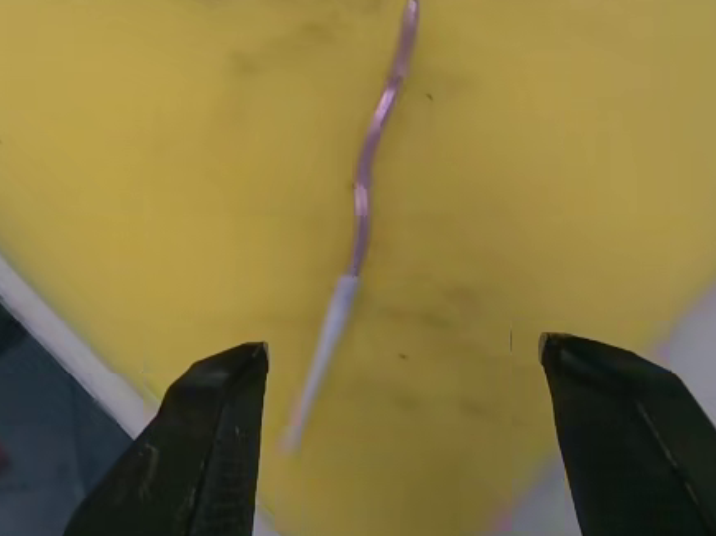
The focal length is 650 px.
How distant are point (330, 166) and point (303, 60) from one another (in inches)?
1.04

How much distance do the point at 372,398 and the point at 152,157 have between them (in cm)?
7.9

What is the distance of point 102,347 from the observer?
0.16 m

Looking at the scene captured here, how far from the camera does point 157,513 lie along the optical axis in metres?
0.06

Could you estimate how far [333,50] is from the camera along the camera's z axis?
15.8 cm

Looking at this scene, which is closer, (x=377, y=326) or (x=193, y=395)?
(x=193, y=395)

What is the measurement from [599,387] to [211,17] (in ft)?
0.40

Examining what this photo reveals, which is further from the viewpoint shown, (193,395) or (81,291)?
(81,291)

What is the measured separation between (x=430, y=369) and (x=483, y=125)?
6.2 cm

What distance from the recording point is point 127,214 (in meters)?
0.15

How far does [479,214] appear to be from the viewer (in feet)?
0.53

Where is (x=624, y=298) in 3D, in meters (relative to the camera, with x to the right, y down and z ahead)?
(0.069, 0.008, 0.166)

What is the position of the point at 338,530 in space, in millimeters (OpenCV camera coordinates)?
(-5, 67, 161)

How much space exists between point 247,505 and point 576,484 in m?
0.05

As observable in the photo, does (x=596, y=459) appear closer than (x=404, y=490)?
Yes

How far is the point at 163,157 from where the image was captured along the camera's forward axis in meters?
0.15

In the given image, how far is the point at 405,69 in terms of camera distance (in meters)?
0.16

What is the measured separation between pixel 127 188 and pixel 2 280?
38 mm

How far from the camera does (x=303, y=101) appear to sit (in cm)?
15.7

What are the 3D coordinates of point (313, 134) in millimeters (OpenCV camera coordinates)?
(-11, -32, 157)

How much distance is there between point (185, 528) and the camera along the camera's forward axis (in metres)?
0.06
